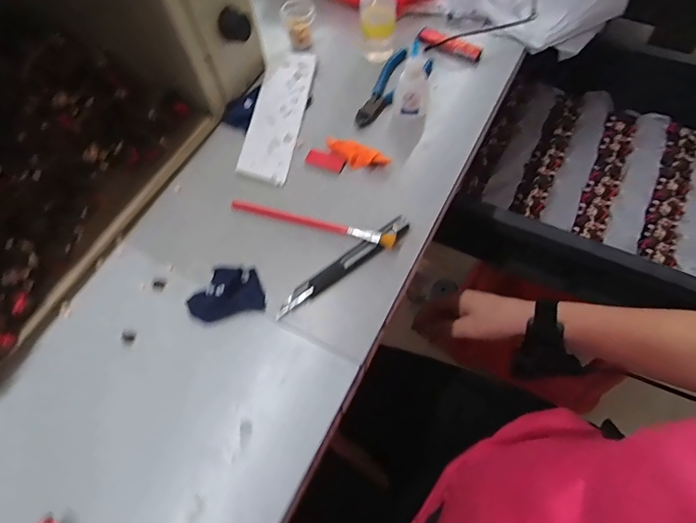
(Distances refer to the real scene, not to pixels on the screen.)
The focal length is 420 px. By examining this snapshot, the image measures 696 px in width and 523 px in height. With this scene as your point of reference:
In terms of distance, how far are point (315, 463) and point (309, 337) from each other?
0.096 m

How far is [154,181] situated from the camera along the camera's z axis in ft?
1.405

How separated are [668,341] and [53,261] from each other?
56.8cm

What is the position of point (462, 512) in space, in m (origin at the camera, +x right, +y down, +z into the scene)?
(0.096, 0.210, 0.352)

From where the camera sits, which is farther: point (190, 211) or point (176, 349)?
point (190, 211)

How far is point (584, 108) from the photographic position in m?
0.749

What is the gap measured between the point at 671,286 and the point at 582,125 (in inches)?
13.99

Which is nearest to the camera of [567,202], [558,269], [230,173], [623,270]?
[230,173]

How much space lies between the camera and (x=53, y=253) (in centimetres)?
38.2

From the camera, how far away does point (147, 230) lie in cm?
41.3

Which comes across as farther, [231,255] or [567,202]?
[567,202]

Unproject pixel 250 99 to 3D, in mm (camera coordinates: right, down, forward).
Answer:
(-113, -187, 489)

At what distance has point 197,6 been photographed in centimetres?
39.2

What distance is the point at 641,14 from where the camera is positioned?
1441mm

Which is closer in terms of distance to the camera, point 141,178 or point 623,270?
point 141,178

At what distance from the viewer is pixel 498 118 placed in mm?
752

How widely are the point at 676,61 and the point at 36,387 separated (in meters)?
0.935

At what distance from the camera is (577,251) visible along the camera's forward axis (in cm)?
51.9

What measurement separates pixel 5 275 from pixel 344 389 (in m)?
0.310

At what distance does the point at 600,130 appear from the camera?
726 millimetres

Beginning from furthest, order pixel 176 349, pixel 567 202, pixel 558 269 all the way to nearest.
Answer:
pixel 567 202, pixel 558 269, pixel 176 349

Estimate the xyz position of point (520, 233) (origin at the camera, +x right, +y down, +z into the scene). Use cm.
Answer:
(22.0, -3.6, 54.2)

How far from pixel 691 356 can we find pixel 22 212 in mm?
622
